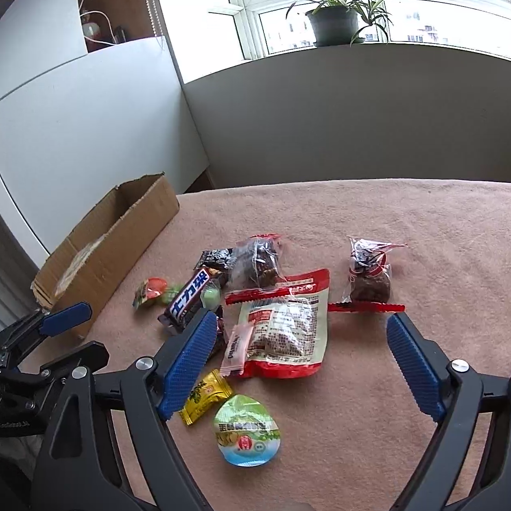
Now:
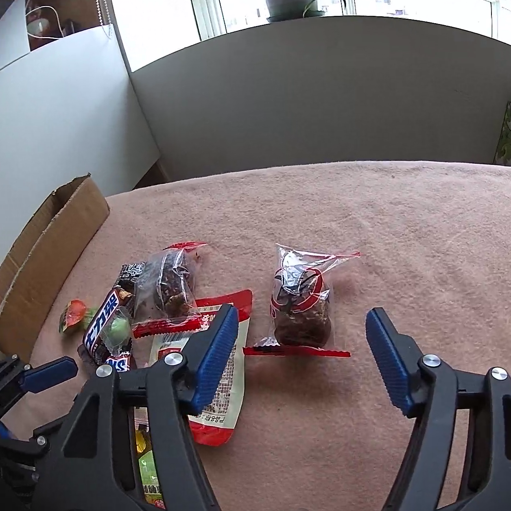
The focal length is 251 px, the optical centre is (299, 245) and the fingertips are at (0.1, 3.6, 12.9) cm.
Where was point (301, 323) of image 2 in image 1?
[373, 284]
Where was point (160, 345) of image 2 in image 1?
[250, 310]
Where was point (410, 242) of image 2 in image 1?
[443, 240]
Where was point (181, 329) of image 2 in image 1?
[271, 296]
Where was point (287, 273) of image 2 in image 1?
[359, 253]
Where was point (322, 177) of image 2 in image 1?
[374, 190]
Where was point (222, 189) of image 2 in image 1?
[291, 196]
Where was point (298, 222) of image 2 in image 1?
[358, 223]
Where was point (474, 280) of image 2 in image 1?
[490, 268]
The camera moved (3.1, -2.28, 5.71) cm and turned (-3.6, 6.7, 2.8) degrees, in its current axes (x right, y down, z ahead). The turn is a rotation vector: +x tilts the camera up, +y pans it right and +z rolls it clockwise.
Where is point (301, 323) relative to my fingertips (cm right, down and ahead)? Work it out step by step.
Match in image 1: (373, 284)
Lens distortion: small
Corrected for the turn = (373, 284) rotated by (3.6, -6.7, -2.8) degrees = (343, 264)
Shift in y = 264 - 323 = -59 px
Pixels from centre = 264 - 245 = 19 px
Depth = (focal length * move down - pixels from centre * move ahead) / shift = (251 * (-2.28) - 19 * 5.71) / (-59) = (-572.28 - 108.49) / (-59) = -680.77 / (-59) = 11.5 cm
Right of the camera = (x - centre x) * depth / focal length = (301 - 299) * 11.5 / 251 = 0.1 cm
Down from the camera = (y - centre y) * depth / focal length = (323 - 245) * 11.5 / 251 = 3.6 cm
From the fingertips = (right, down, depth) - fingertips = (0.1, 3.6, 11.5) - (0.1, 3.6, 12.9) = (0.0, 0.0, -1.4) cm
Between the fingers? yes
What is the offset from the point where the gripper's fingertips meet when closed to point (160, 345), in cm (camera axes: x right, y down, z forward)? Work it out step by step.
Match in image 1: (250, 310)
Lens distortion: too large to triangulate
Depth ≈ 13.7 cm
Right of the camera ≈ -9.1 cm
Down from the camera ≈ 6.6 cm
From the fingertips = (right, down, depth) - fingertips = (-9.1, 6.6, 13.7) - (0.1, 3.6, 12.9) = (-9.2, 3.0, 0.8) cm
Between the fingers? no
